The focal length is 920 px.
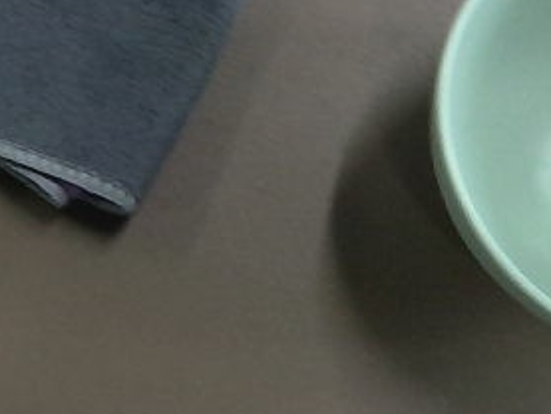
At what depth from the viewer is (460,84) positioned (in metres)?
0.28

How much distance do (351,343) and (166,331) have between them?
0.06 m

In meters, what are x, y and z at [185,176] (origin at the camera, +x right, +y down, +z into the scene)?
(-0.030, -0.010, 0.308)

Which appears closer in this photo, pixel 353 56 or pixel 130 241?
pixel 130 241

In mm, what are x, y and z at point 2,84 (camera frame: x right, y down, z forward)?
(-90, -40, 295)

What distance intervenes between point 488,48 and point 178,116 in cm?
9.7

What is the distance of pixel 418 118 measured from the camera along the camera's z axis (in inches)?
12.63

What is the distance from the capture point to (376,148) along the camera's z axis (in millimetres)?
317

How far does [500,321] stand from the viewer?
30.8 cm

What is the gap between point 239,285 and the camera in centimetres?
30.2

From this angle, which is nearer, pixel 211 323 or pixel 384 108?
pixel 211 323

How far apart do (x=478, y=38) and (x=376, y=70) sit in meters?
0.05

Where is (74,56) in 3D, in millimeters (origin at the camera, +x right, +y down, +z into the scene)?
(-67, -50, 300)

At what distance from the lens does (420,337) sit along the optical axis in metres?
0.30

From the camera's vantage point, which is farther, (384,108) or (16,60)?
(384,108)

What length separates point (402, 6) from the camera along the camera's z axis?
330 millimetres

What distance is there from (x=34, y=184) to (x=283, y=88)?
0.09 m

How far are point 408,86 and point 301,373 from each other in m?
0.10

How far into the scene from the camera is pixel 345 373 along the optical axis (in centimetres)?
30.0

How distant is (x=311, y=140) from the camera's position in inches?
12.42

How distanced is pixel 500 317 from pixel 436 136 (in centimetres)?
7.8
